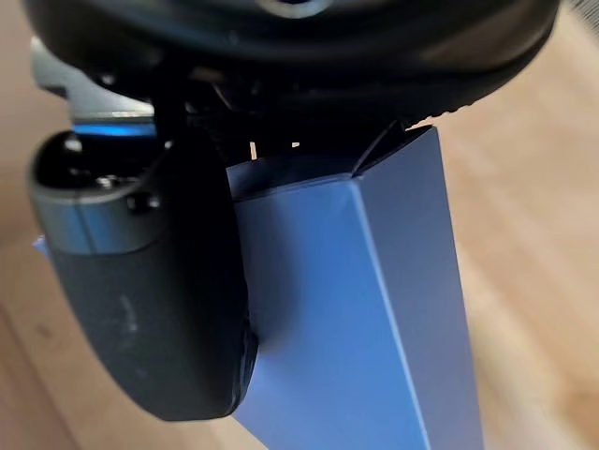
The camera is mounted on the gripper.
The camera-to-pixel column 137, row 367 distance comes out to 5.9 cm.
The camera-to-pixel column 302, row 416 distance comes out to 11.6 cm.
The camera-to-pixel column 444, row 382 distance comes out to 9.9 cm.
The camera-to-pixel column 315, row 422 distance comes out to 11.3 cm.
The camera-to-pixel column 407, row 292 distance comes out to 7.5 cm.
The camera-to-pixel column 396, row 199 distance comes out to 6.5 cm.
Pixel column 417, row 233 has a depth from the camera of 7.5 cm.
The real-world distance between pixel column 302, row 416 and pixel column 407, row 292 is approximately 7.8 cm.
